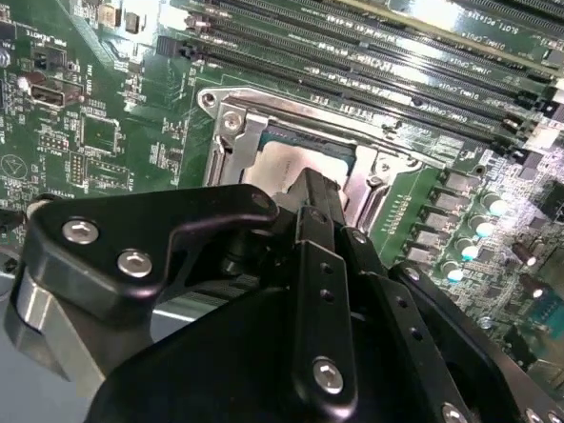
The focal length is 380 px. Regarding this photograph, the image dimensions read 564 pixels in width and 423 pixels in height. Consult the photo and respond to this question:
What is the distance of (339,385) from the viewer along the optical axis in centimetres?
6.2

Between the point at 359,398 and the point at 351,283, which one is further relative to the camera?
the point at 351,283

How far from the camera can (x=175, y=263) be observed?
90 millimetres

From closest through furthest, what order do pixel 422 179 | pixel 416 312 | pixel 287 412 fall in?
pixel 287 412 < pixel 416 312 < pixel 422 179

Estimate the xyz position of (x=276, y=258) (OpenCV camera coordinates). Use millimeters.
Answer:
(-2, 14, 111)

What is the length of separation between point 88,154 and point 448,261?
18.8 cm

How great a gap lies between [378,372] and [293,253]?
0.114 feet

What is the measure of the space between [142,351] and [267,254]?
0.176 ft

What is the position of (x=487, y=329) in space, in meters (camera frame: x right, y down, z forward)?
(0.121, 0.070, 0.219)

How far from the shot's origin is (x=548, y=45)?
0.481 ft

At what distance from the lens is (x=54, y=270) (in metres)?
0.066

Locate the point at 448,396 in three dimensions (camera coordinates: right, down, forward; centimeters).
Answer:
(3.1, 3.5, 6.9)

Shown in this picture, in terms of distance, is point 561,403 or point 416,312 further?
point 561,403

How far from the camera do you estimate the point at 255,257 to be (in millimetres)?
109

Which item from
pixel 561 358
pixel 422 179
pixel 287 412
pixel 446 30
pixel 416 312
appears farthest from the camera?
pixel 561 358

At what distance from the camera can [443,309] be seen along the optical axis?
106 millimetres

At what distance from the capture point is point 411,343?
7.9cm

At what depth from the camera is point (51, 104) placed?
154mm

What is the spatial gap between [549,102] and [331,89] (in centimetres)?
8.5

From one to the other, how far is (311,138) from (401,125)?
40 millimetres

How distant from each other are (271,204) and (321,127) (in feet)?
0.203

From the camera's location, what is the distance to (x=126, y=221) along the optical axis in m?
0.079
